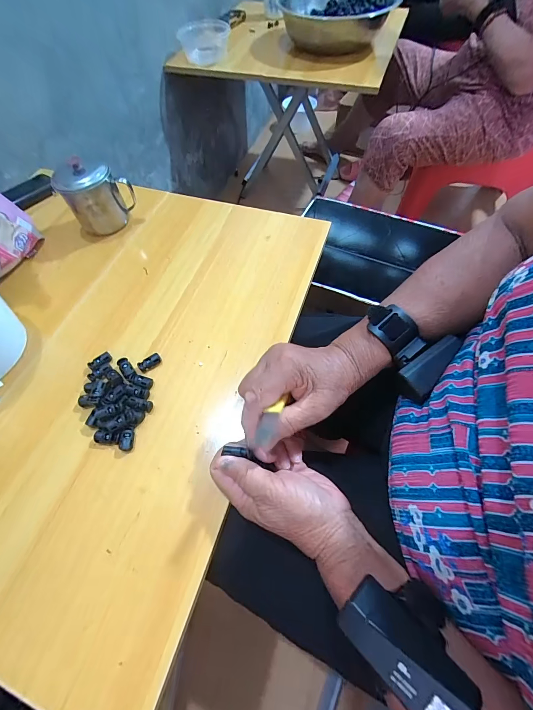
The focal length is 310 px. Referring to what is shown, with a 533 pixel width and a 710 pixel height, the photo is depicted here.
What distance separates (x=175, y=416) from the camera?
1.160ft

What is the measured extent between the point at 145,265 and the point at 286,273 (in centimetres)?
21.2

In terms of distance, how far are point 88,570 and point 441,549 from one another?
0.293 metres

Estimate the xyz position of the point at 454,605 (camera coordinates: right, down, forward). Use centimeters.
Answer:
(12.5, 16.6, 22.0)

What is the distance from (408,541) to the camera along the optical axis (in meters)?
0.257

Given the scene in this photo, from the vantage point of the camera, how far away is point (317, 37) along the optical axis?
731 mm

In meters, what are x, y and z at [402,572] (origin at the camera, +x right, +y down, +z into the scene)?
(0.103, 0.163, 0.249)

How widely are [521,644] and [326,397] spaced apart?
0.563ft

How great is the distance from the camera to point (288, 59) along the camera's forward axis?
30.88 inches

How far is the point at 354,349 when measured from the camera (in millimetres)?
303

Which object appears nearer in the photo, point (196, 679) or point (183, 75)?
point (196, 679)

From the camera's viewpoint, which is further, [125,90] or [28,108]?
[125,90]

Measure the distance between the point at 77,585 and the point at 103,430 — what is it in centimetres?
13.3

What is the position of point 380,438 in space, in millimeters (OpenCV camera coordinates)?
(142, 102, 399)

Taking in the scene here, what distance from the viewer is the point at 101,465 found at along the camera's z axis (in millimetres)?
330

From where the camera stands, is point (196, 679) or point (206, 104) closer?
point (196, 679)

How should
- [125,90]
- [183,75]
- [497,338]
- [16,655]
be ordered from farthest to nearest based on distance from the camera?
[183,75]
[125,90]
[16,655]
[497,338]

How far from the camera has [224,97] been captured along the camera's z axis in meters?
0.991

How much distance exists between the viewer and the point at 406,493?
0.260 m

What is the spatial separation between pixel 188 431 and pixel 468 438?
0.845 feet

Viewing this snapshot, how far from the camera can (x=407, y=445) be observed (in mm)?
275

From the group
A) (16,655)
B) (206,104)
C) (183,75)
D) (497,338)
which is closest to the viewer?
(497,338)

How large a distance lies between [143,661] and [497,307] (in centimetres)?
38.6
